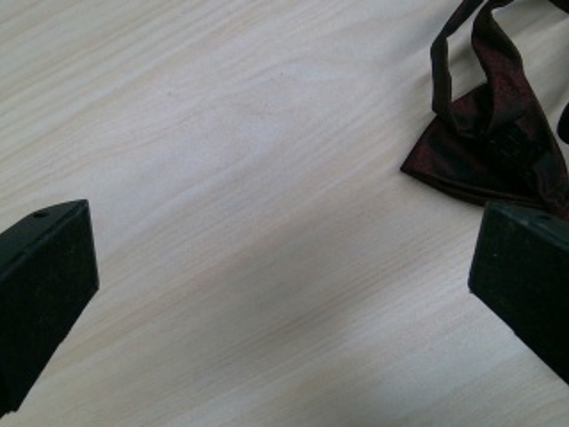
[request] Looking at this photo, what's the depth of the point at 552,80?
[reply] Looks like 0.168m.
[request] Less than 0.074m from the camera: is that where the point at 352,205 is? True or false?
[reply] false
